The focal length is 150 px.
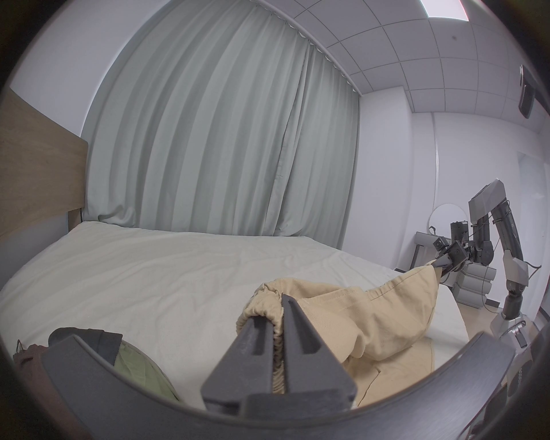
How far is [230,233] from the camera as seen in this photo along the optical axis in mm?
1169

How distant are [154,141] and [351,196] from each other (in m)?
2.340

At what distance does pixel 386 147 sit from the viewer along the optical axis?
1.728 metres

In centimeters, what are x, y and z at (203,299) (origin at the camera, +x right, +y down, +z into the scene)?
(-19.5, 21.7, 35.2)

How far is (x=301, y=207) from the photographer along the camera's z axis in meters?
1.529

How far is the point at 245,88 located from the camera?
3.077ft

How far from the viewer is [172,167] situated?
0.821 m

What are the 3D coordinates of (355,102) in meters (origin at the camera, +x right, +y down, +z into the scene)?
(1.340, -1.950, 1.860)

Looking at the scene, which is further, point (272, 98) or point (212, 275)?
point (272, 98)

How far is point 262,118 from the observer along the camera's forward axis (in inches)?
43.84

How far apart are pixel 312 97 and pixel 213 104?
44.06 inches

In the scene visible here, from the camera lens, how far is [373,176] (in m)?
1.864

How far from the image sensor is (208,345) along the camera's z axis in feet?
0.720

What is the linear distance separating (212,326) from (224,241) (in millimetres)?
702

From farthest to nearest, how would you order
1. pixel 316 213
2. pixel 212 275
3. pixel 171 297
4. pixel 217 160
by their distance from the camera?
pixel 316 213, pixel 217 160, pixel 212 275, pixel 171 297

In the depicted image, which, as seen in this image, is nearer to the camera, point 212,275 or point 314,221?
point 212,275

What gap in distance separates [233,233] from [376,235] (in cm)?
187.8

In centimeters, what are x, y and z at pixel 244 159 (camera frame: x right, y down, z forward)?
(-23.3, -46.6, 108.9)

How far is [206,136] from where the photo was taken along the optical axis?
0.902 meters

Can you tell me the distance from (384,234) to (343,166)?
1.111 meters

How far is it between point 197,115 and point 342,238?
224.2cm

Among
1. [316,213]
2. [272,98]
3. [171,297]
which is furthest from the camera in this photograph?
[316,213]

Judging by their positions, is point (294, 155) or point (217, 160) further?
point (294, 155)
